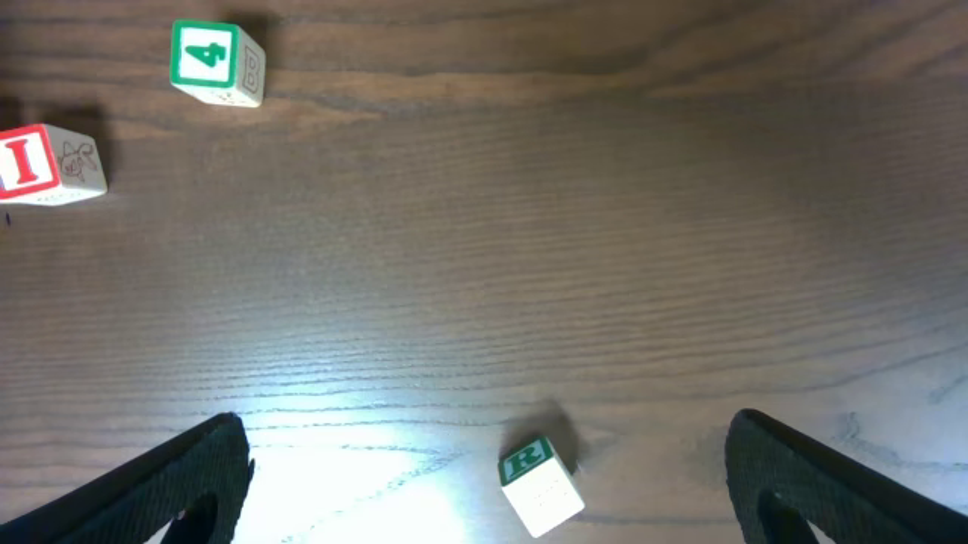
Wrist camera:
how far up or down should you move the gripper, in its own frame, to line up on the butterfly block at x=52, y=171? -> The butterfly block at x=52, y=171 is 20 mm up.
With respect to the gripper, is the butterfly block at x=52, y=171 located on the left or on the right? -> Confirmed: left.
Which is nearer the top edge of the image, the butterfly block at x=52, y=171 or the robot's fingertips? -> The butterfly block at x=52, y=171 is closer to the top edge than the robot's fingertips.
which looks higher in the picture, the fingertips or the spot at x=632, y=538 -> The fingertips are higher in the picture.
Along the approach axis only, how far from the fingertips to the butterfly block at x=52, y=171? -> 145 mm in the pointing direction.
